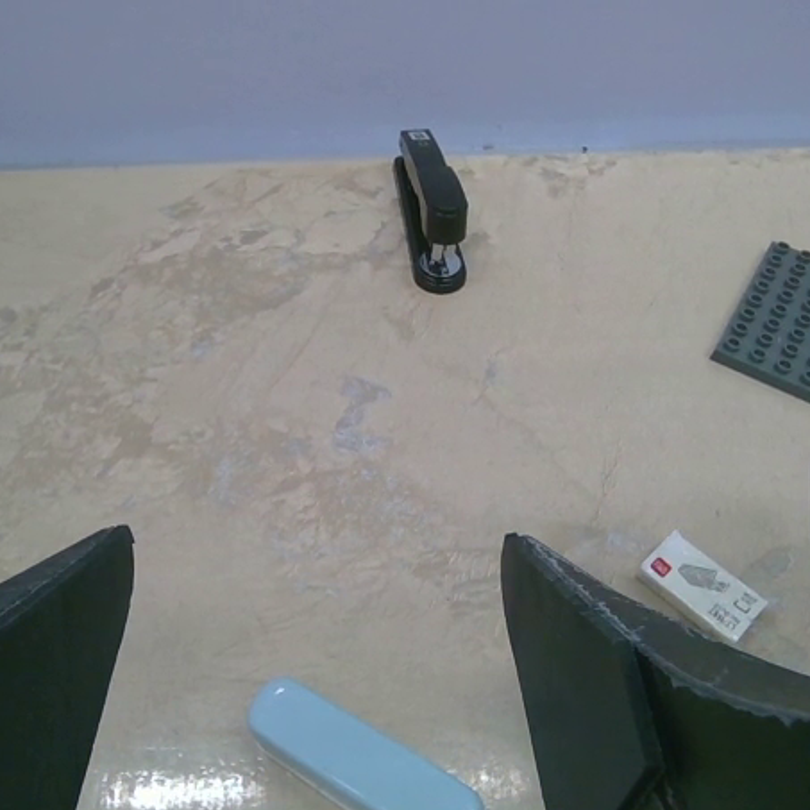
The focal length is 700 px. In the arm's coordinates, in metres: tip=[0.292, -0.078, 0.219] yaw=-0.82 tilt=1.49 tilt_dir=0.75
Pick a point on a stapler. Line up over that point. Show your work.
Stapler: at (433, 201)
Spot straight below the gripper: (344, 740)
Gap right in the image ≈ 0.058 m
Gap up in the image ≈ 0.319 m
Image right, in the arm's axes = (cos(yaw), sin(yaw)) = (cos(-0.82), sin(-0.82)) = (0.682, -0.731)
Image up, in the arm's axes = (-sin(yaw), cos(yaw)) = (0.731, 0.682)
Move = gap right × image right + gap up × image up = 0.058 × (0.682, -0.731) + 0.319 × (0.731, 0.682) = (0.273, 0.175) m
Target = tip + move = (0.292, -0.078) + (0.273, 0.175) = (0.565, 0.097) m
Distance to move = √(0.273² + 0.175²) = 0.324 m
Already lined up (within 0.02 m)? 0.324 ≥ 0.02, so no
